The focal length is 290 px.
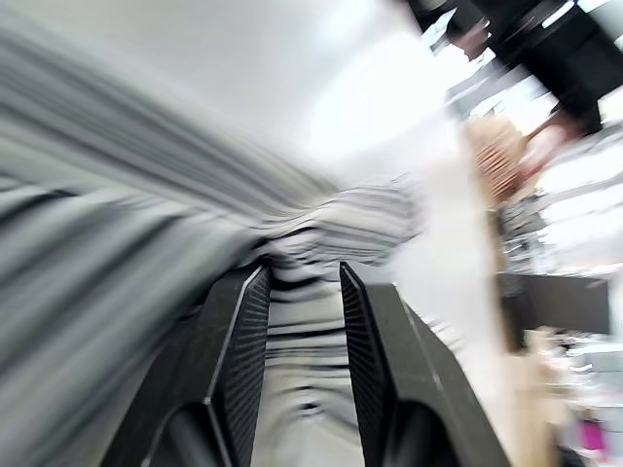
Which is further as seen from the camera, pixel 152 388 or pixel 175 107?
pixel 175 107

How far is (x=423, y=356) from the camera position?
60mm

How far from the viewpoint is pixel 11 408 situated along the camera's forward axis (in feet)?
0.201

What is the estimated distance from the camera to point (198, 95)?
121 millimetres

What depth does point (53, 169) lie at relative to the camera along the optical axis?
0.077m

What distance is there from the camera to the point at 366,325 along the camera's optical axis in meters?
0.066

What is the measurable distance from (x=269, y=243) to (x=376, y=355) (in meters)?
0.053

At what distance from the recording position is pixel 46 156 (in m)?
0.078

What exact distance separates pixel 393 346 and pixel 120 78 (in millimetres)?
119

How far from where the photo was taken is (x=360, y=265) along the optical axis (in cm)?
8.4

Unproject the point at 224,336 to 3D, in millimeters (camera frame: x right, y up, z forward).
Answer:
(-17, -17, 61)

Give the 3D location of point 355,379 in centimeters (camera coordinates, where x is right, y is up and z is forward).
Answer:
(1.1, -3.1, 7.2)

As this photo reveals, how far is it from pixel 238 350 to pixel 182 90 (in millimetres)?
105

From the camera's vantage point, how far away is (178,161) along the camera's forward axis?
103 mm

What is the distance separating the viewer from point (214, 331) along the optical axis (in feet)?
0.203

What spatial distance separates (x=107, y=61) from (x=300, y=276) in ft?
0.324

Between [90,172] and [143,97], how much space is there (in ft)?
0.118

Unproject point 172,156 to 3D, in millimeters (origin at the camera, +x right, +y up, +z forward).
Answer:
(-47, 33, 103)
